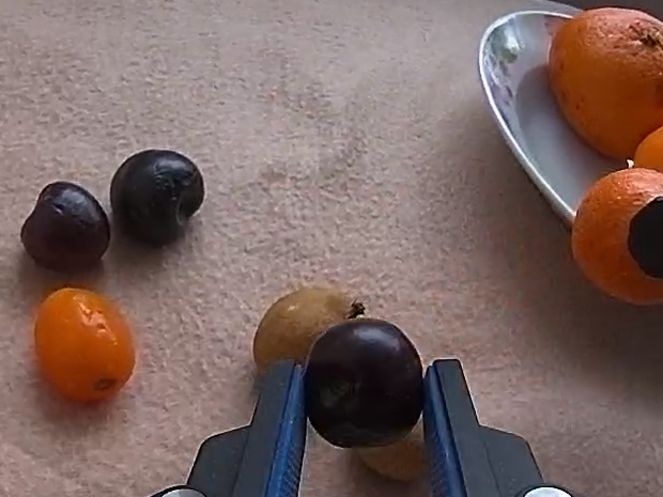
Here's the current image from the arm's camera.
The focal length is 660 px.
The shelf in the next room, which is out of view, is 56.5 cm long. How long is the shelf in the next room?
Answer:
56.5 cm
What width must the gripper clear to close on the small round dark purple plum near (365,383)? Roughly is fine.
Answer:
22 millimetres
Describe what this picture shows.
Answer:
A gripper holds a dark round fruit above a pinkish cloth, with other dark, orange and brown fruits lying around and a pale dish of orange fruit at the right.
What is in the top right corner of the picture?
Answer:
Orange fruit in a pale dish
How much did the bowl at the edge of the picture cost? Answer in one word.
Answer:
Unknown
